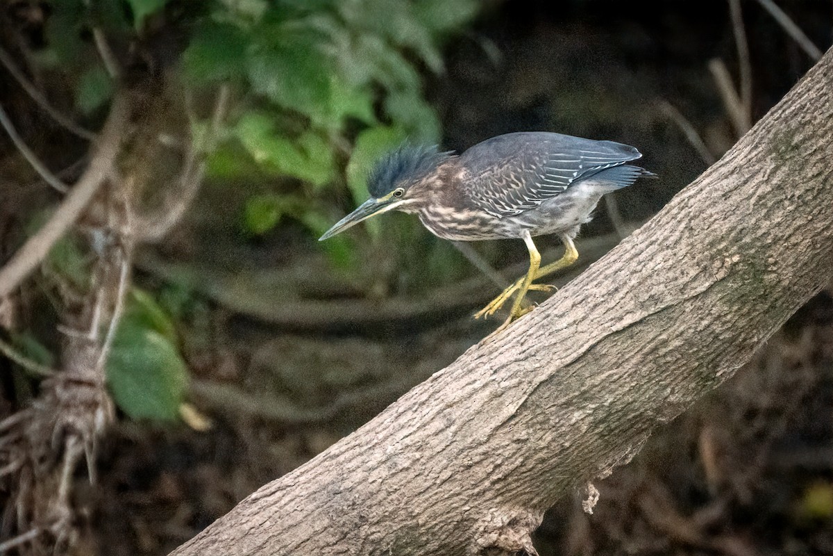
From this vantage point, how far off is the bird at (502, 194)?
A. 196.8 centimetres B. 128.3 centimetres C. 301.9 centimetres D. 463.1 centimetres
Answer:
B
